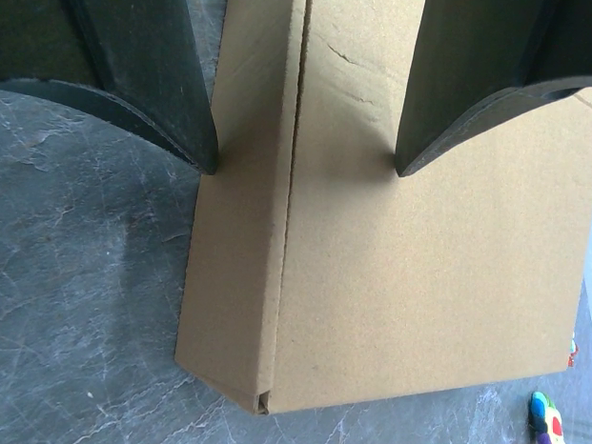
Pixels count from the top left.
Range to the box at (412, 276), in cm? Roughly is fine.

15 centimeters.

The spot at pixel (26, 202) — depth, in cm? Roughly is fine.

12 centimeters.

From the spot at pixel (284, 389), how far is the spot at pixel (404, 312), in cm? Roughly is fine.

6 centimeters.

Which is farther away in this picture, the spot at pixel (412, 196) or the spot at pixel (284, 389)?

The spot at pixel (412, 196).

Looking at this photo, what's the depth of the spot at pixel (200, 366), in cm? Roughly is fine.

13 centimeters.

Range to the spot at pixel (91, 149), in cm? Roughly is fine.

13 centimeters.

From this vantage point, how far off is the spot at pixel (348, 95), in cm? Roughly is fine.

13 centimeters.

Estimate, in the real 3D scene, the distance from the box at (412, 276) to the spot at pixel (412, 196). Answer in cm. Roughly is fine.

3 centimeters.

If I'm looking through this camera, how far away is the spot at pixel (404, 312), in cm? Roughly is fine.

15 centimeters.

